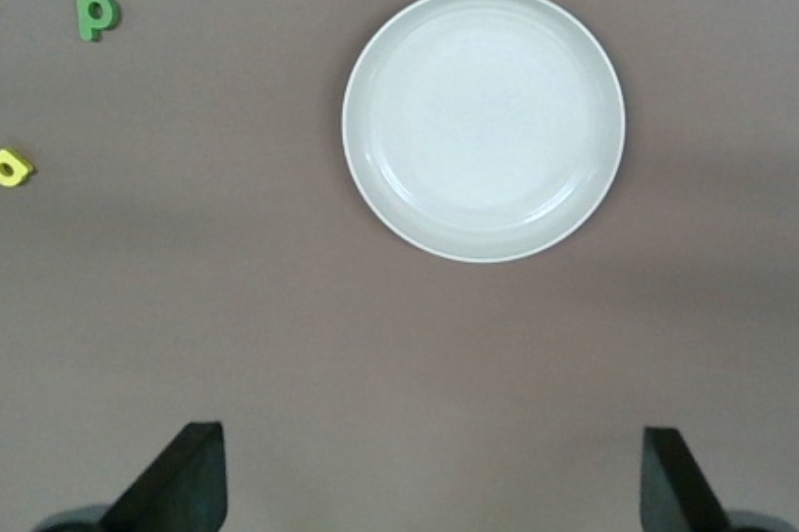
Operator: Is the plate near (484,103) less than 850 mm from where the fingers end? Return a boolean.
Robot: true
